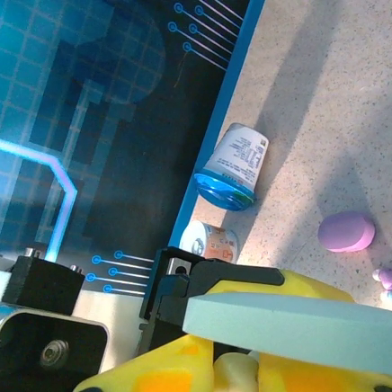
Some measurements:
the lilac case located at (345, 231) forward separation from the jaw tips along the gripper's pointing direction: 253 mm
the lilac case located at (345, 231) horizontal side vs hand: right
